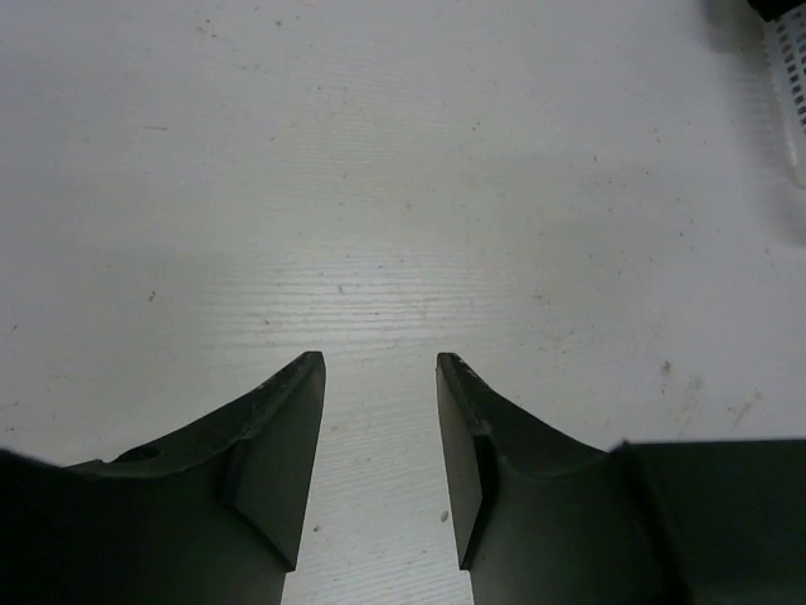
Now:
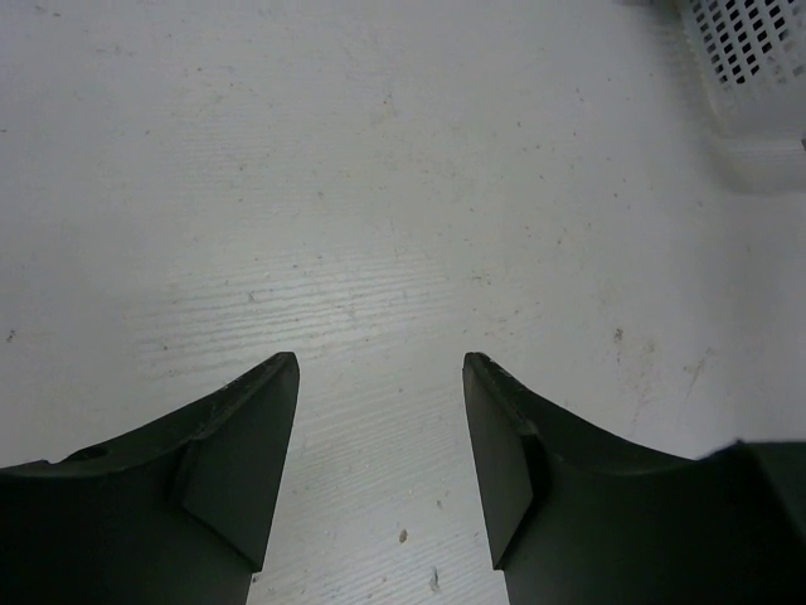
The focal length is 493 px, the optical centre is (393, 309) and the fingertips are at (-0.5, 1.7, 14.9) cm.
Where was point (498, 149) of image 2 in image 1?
[572, 180]
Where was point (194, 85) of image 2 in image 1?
[314, 101]
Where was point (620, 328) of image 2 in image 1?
[668, 361]
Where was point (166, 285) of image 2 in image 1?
[273, 270]
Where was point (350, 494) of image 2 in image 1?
[403, 472]
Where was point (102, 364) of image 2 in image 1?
[216, 330]
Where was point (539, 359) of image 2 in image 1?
[587, 380]
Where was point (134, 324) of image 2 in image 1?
[244, 299]
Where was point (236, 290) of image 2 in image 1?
[328, 281]
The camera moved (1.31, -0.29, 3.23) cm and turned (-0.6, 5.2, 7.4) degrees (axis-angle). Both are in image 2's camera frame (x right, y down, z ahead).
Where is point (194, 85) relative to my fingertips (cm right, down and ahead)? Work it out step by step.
Same point in image 1: (314, 101)
Lens distortion: small
With the camera's turn undone = (314, 101) rotated by (0.6, -5.2, -7.4) degrees = (240, 106)
Shift in x = 240 - 194 = 46 px
Pixels from centre = 240 - 393 = -153 px
Depth = (focal length * move right - pixels from centre * move ahead) / shift = (493 * 1.31 - (-153) * 3.23) / 46 = (645.83 - (-494.19)) / 46 = 1140.02 / 46 = 24.8 cm
Right of the camera ≈ -10.1 cm
Down from the camera ≈ -11.4 cm
From the fingertips = (right, down, depth) - fingertips = (-10.1, -11.4, 24.8) - (-0.5, 1.7, 14.9) = (-9.6, -13.1, 9.9) cm
Is that point where the fingertips would close? no
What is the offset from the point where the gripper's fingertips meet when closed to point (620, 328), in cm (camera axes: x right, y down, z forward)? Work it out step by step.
Same point in image 1: (668, 361)
Lens distortion: small
With the camera's turn undone = (668, 361) rotated by (0.6, -5.2, -7.4) degrees = (616, 322)
Shift in y = 322 - 328 = -6 px, too small to triangulate
Depth by eye ≈ 33.6 cm
Right of the camera = (x - centre x) * depth / focal length = (620 - 393) * 33.6 / 493 = 15.5 cm
Down from the camera = (y - centre y) * depth / focal length = (328 - 309) * 33.6 / 493 = 1.3 cm
From the fingertips = (right, down, depth) - fingertips = (15.5, 1.3, 33.6) - (-0.5, 1.7, 14.9) = (16.0, -0.4, 18.7) cm
Is that point where the fingertips would close? no
